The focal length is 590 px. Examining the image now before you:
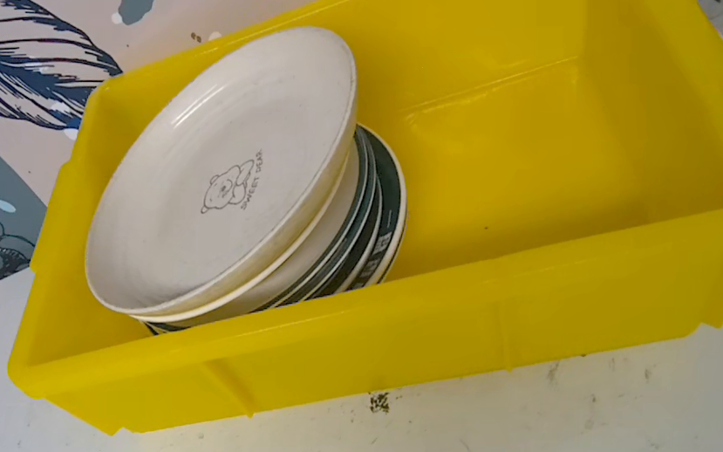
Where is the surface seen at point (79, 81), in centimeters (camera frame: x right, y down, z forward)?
(-21.4, -10.0, 44.7)

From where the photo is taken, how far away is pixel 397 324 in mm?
272

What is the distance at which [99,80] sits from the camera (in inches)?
17.71

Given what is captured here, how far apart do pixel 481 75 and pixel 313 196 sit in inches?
8.50

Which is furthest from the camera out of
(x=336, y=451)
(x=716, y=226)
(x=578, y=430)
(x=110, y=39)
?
(x=110, y=39)

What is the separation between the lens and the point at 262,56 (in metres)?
0.397

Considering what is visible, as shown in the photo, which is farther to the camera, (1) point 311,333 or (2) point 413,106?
(2) point 413,106

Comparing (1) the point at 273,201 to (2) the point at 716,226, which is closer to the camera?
(2) the point at 716,226

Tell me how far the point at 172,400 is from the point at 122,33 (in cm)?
25.8

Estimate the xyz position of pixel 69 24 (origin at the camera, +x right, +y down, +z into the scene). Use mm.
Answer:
(-207, -130, 421)

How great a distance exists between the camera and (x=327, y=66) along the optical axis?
0.355m

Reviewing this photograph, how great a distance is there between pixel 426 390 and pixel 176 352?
0.465 ft

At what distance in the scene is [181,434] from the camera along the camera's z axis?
1.163 feet

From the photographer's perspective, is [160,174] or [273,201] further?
[160,174]

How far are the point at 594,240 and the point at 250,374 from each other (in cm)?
17.5

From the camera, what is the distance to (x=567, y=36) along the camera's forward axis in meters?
0.439

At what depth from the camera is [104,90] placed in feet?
1.439

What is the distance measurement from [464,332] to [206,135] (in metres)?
0.225

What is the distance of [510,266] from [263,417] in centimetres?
18.1

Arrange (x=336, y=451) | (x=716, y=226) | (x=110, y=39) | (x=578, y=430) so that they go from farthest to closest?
(x=110, y=39) > (x=336, y=451) > (x=578, y=430) > (x=716, y=226)

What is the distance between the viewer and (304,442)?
329 mm

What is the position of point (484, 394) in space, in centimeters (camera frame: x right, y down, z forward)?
(6.6, 8.7, 31.9)

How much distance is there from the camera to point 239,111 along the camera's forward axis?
1.317 ft
